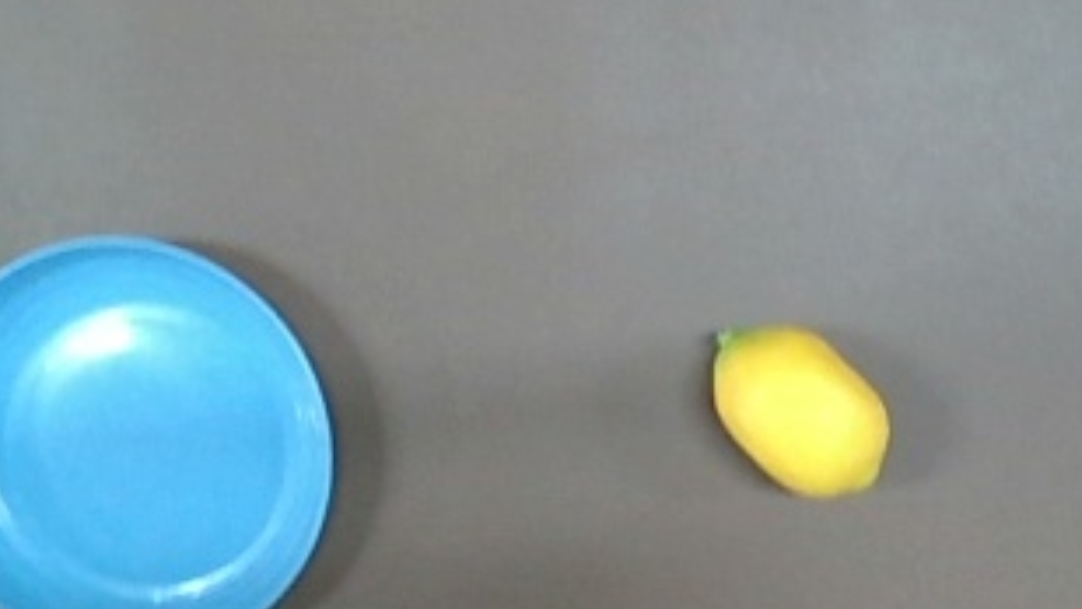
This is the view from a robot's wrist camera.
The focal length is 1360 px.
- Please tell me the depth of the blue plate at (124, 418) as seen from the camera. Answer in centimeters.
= 65.0
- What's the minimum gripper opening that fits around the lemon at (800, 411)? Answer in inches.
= 2.3
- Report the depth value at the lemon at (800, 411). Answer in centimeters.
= 58.9
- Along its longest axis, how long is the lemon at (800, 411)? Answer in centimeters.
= 9.4
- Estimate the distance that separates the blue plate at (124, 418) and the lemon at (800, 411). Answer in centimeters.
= 32.7
